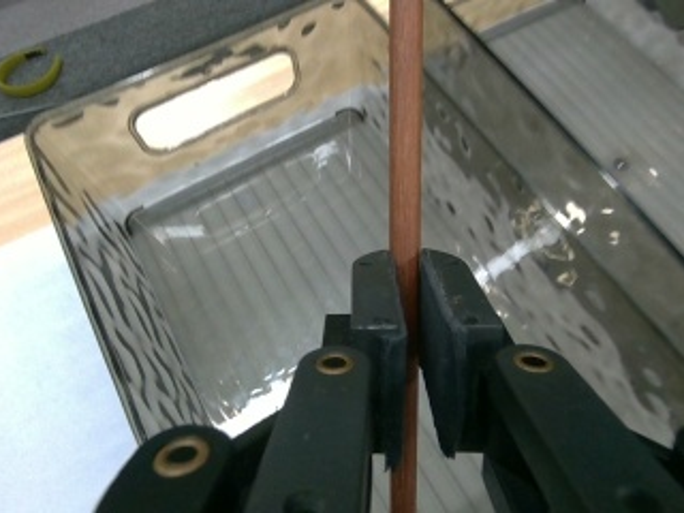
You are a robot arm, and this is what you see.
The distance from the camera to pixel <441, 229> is 9.5 inches.
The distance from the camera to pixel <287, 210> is 9.9 inches.
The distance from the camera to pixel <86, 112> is 7.9 inches.
